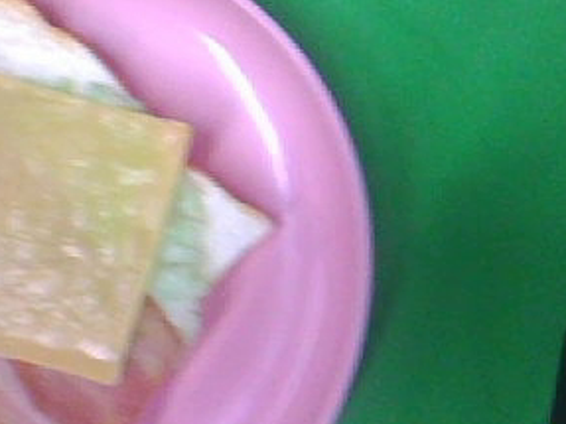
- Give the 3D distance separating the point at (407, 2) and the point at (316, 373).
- 0.126 m.
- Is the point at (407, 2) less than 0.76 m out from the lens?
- Yes.
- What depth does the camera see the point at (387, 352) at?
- 0.334 m.
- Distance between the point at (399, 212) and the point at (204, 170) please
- 0.067 m.
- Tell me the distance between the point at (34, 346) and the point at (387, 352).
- 0.116 m.
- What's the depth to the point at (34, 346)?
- 0.292 m.
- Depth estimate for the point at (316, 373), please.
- 0.313 m.
